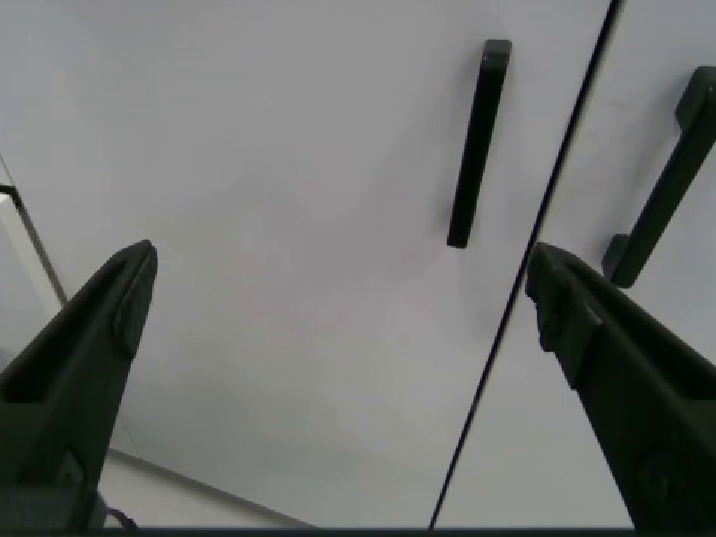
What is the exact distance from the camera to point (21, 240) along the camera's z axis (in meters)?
0.406

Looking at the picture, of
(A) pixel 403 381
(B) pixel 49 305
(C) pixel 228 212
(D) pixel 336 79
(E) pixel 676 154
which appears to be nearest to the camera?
(E) pixel 676 154

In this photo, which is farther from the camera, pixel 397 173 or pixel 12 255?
pixel 12 255

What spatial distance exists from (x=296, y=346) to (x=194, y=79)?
21.2 centimetres

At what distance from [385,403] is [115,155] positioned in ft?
0.910

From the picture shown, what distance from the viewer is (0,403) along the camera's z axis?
0.068m

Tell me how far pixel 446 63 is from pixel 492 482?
0.344m

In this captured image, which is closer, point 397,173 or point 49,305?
point 397,173

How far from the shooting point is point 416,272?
0.310 metres

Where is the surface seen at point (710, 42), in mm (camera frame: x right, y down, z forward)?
(137, -89, 203)

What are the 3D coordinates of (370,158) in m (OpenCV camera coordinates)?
(0.006, -0.060, 0.270)

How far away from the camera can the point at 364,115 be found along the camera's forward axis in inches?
10.09

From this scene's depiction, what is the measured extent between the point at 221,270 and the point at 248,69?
0.155 meters

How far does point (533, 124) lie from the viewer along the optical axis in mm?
238

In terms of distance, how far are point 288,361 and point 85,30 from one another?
0.274 metres

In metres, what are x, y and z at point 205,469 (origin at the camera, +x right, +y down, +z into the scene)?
(-0.191, 0.250, 0.585)

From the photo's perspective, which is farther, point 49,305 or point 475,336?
point 49,305

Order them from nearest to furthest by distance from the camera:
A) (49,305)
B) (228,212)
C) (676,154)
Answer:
(676,154) < (228,212) < (49,305)

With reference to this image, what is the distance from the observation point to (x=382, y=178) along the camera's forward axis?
0.276m

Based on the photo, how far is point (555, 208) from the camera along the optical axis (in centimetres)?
26.2

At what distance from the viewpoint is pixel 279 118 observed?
27.0 centimetres

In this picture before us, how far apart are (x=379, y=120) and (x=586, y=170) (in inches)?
4.11

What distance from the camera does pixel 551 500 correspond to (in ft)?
1.360
